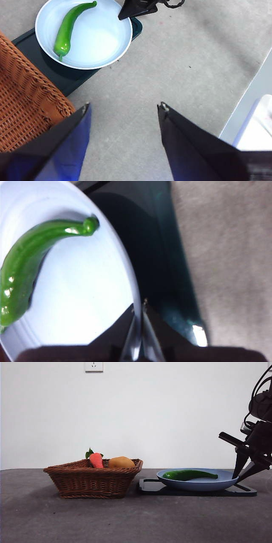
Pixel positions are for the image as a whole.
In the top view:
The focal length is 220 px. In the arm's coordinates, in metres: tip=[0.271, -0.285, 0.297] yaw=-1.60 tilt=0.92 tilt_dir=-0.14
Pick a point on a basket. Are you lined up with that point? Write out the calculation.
Basket: pixel (6, 109)
Spot straight below the gripper: (102, 169)
Error right in the picture ~ -0.169 m
Error up in the picture ~ 0.088 m
Picture right, in the arm's axes = (cos(yaw), sin(yaw)) = (cos(-1.60), sin(-1.60)) = (-0.029, -1.000)
Picture up, in the arm's axes = (-sin(yaw), cos(yaw)) = (1.000, -0.029)
Move = error right * picture right + error up * picture up = -0.169 * (-0.029, -1.000) + 0.088 * (1.000, -0.029) = (0.093, 0.166) m
Target = tip + move = (0.271, -0.285) + (0.093, 0.166) = (0.364, -0.119) m
Length of the move = sqrt(0.093**2 + 0.166**2) = 0.190 m
Lined up (within 0.02 m)? 0.190 >= 0.02, so no
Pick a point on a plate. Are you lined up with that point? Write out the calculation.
Plate: pixel (98, 46)
Spot straight below the gripper: (102, 169)
Error right in the picture ~ -0.023 m
Error up in the picture ~ 0.243 m
Picture right, in the arm's axes = (cos(yaw), sin(yaw)) = (cos(-1.60), sin(-1.60)) = (-0.029, -1.000)
Picture up, in the arm's axes = (-sin(yaw), cos(yaw)) = (1.000, -0.029)
Move = error right * picture right + error up * picture up = -0.023 * (-0.029, -1.000) + 0.243 * (1.000, -0.029) = (0.244, 0.016) m
Target = tip + move = (0.271, -0.285) + (0.244, 0.016) = (0.515, -0.269) m
Length of the move = sqrt(0.244**2 + 0.016**2) = 0.245 m
Lined up (within 0.02 m)? 0.245 >= 0.02, so no
